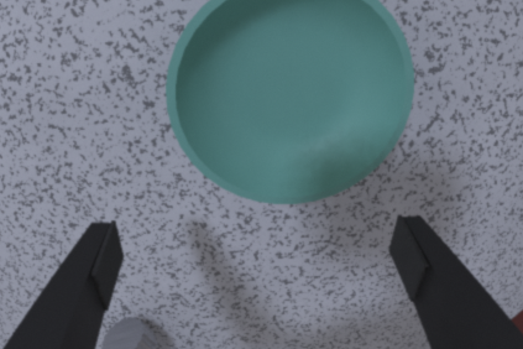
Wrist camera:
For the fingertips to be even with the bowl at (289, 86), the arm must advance 46 mm.
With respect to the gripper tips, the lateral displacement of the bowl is 13 mm right.
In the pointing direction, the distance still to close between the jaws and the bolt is 29 mm.
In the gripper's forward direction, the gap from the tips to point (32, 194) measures 50 mm.
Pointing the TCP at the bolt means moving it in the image down.
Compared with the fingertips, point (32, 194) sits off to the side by 98 mm left.
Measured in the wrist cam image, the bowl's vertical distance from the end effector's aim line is 29 mm up.
